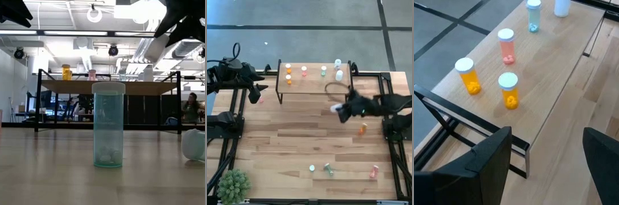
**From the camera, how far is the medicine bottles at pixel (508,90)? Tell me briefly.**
9.9 inches or so.

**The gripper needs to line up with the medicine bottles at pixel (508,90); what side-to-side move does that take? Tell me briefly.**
Close to 1.8 inches left.

